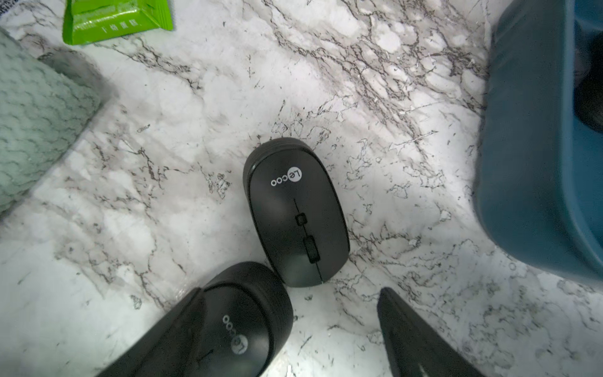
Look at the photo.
> How much reach is still needed along the approach axis to get level with the black mouse @ 290,190 in inches? Answer in JSON.
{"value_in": 2.3}
> How much reach is still needed along the approach axis to get level with the dark blue bin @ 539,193 in inches? Answer in JSON.
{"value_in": 1.7}
> In order to align with the dark blue bin, should the arm translate left or right? Answer in JSON.
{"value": "right"}
> How much up or down, in tool terms, separates the jaws' aim from the black mouse @ 290,190 in inches? Answer in JSON. Positive means down.
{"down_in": -0.9}
> Report the dark blue bin's offset above or below the gripper's aim line in the tool frame. Measure in inches. Answer in JSON. Positive means down.
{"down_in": -1.2}
